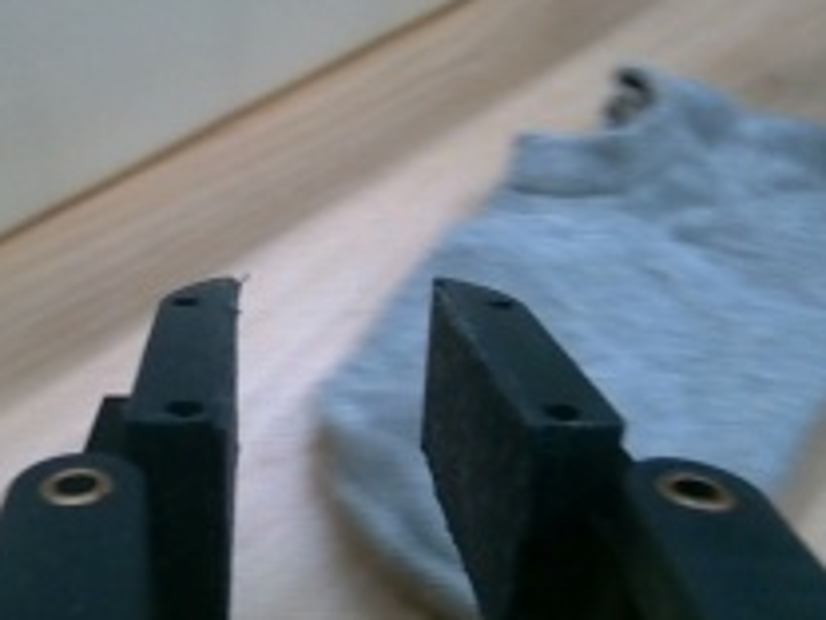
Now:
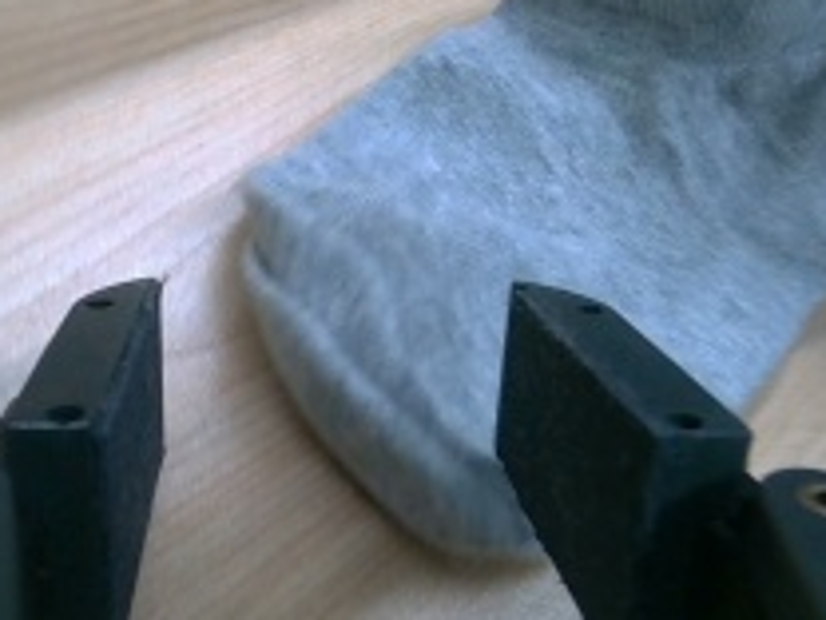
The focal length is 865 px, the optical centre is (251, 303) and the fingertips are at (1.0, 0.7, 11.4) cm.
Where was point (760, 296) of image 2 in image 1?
[782, 360]
